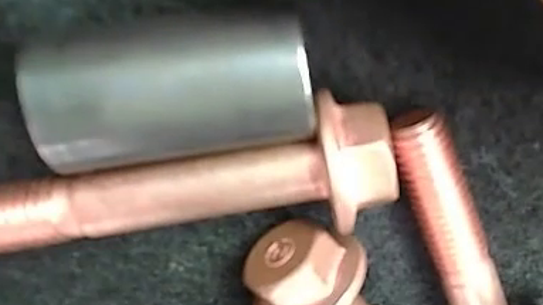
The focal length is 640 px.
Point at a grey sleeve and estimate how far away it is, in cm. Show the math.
Pixel: (160, 87)
Opposite edges: (22, 109), (308, 68)
Apparent span = √((308 - 22)² + (109 - 68)²) = 289 px
True span ≈ 3.9 cm
Distance = focal length × true span / apparent span = 640 × 3.9 / 289 = 8.6 cm
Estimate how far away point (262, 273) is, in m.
0.111
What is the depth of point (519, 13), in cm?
11.1
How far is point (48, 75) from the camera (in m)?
0.087
